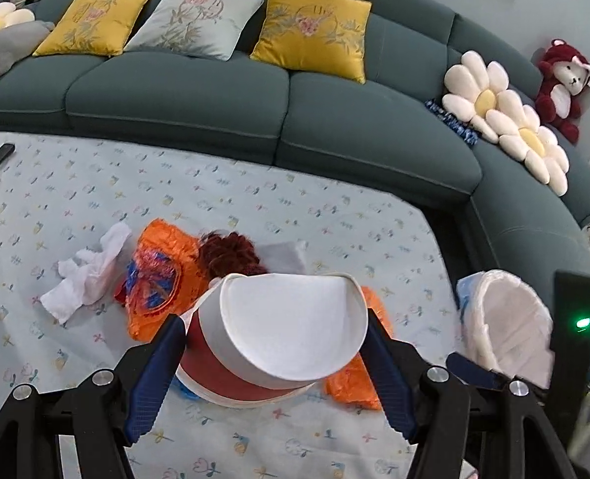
From where the picture was taken, the spot at [261, 177] is about 470 mm away.
Between the spot at [321, 291] and the spot at [140, 291], the one that comes first in depth is the spot at [321, 291].
From the spot at [140, 291] to the spot at [19, 290] it is 169 mm.
Looking through the camera, the spot at [96, 224] is about 331 mm away.
Along the camera's viewing axis, the spot at [413, 243] is 462 mm out.
Relative to the camera, the spot at [19, 290] sits at a depth of 239 mm.
